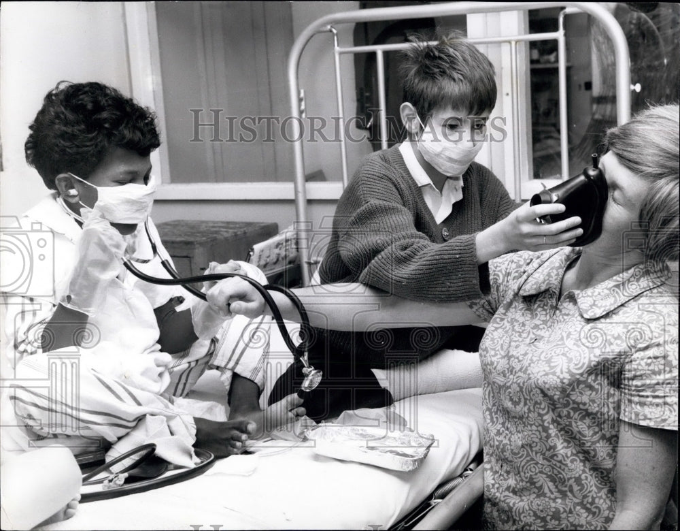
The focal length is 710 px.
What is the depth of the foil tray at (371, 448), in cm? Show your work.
Edge pixels: (309, 435), (430, 449)
True span ≈ 17.2 cm
Apparent span = √((430 − 309)² + (449 − 435)²) = 122 px
Depth = focal length × true span ÷ apparent span = 710 × 17.2 ÷ 122 = 100.1 cm
